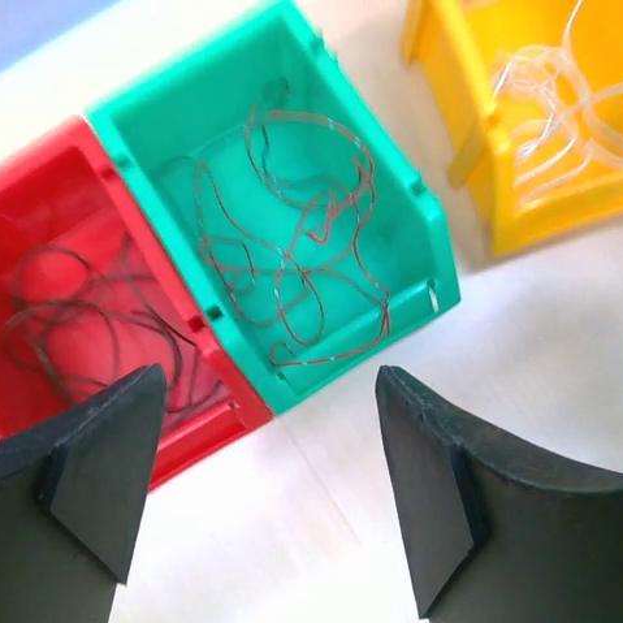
Tell me the sideways distance I'd have to cover to line up with the yellow bin near (461, 39). (Unit: inches) Use a full sentence.

For the fingers to line up with the yellow bin near (461, 39), the hand should shift 3.6 inches right.

what is distance of the yellow bin near (461, 39) to the camera
(Unit: inches) Use a full sentence.

The camera sees the yellow bin near (461, 39) at a depth of 9.8 inches.

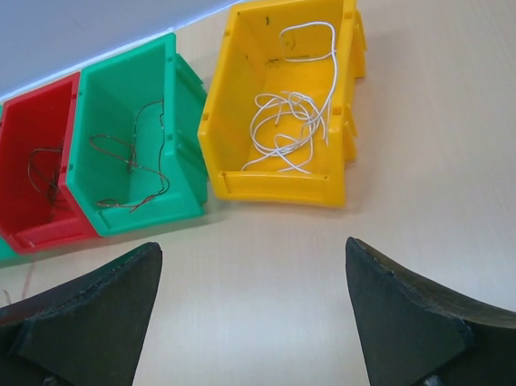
what is distance of the yellow bin near (256, 59) to the camera
(Unit: inches) Use a full sentence.

The camera sees the yellow bin near (256, 59) at a depth of 14.4 inches.

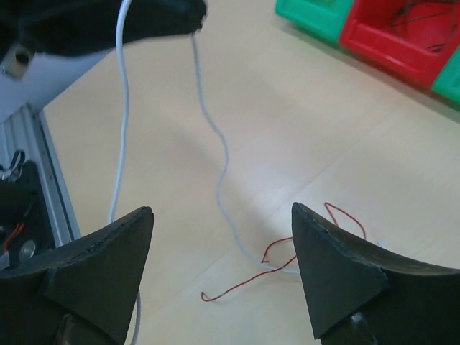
what is distance of the red bin near (377, 37) to the camera
(Unit: inches) Use a full sentence.

The camera sees the red bin near (377, 37) at a depth of 11.9 inches.

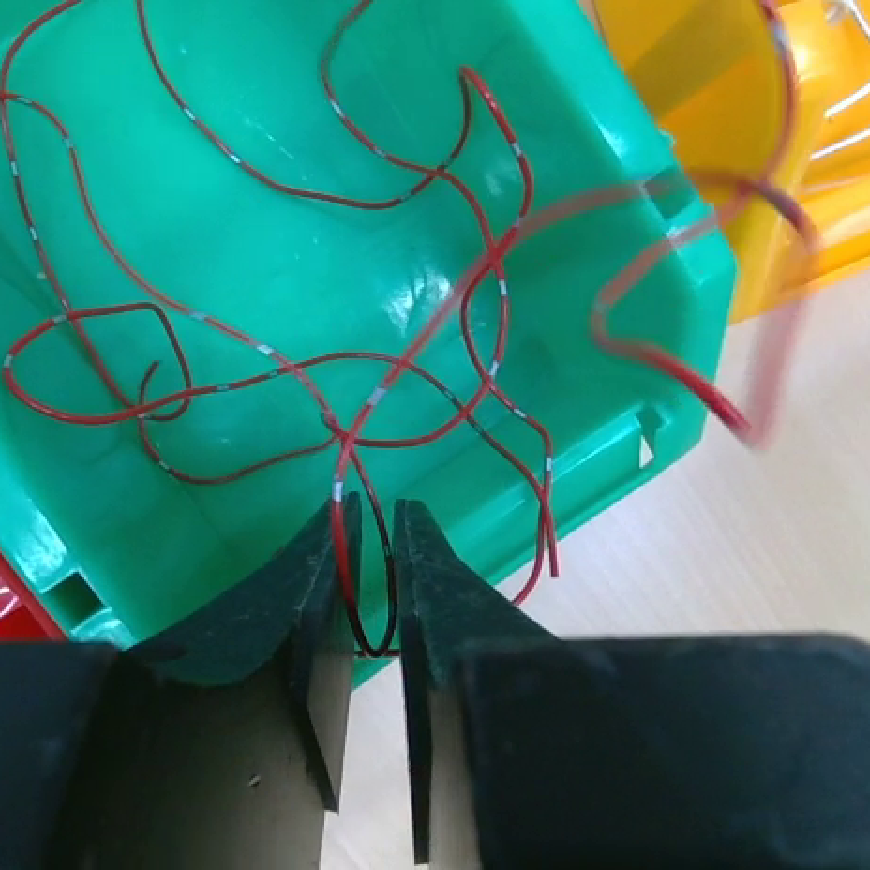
what is distance of the yellow bin near (685, 34) to the camera
(Unit: inches) Use a full sentence.

The camera sees the yellow bin near (685, 34) at a depth of 5.4 inches.

